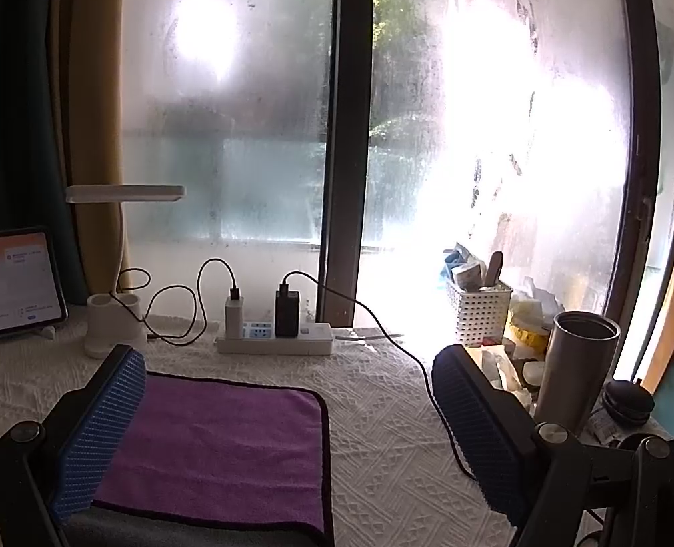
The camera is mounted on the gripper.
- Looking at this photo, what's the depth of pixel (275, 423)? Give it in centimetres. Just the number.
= 47.3
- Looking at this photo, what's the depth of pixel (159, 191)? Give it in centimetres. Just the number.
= 46.3
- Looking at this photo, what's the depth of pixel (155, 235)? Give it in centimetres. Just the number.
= 79.4
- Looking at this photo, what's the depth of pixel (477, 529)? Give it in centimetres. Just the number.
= 32.4
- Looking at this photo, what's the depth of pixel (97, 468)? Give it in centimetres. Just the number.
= 7.6
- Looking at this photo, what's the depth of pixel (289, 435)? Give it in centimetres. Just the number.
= 45.3
